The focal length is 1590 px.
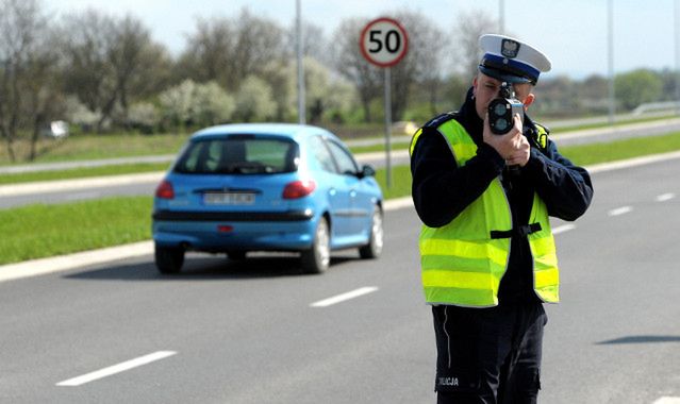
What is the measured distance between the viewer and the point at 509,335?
490 cm

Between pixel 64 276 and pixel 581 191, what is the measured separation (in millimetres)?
10806

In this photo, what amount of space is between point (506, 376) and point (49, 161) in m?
50.3

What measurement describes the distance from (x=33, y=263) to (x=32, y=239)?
2365mm

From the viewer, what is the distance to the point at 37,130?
56.9 metres

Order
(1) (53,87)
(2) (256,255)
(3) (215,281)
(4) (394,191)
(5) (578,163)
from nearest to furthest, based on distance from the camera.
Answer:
1. (3) (215,281)
2. (2) (256,255)
3. (4) (394,191)
4. (5) (578,163)
5. (1) (53,87)

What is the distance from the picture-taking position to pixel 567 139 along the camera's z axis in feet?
226

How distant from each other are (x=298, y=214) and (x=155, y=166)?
101 feet

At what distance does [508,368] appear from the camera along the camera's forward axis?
4.95 meters

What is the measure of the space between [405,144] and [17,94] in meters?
15.8

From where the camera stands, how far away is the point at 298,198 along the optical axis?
1491 centimetres

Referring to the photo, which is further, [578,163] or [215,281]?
[578,163]

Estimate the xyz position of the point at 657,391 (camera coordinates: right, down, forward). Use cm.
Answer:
(165, 99, 827)

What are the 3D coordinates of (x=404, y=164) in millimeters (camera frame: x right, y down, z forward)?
(1822, -1060, 44531)

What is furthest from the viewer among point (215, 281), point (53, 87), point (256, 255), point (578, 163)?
point (53, 87)

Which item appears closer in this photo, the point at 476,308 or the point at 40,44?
the point at 476,308

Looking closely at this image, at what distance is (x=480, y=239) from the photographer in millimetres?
4895

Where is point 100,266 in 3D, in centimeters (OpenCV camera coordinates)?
(-249, 67, 1650)

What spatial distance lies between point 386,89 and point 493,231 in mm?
23075

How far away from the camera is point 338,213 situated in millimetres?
15789

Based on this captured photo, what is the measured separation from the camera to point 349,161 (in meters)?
16.9

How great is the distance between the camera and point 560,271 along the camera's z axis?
15.0 metres

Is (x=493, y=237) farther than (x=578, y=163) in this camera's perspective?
No
